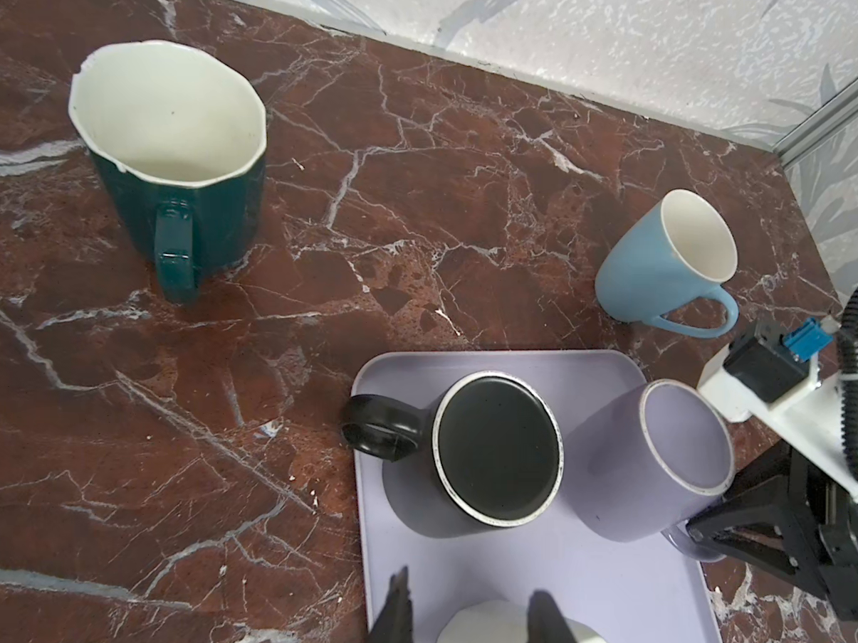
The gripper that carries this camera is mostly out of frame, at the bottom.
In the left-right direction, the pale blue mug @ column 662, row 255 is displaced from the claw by 15.6cm to the right.
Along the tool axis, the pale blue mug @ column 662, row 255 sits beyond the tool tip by 31.4cm.
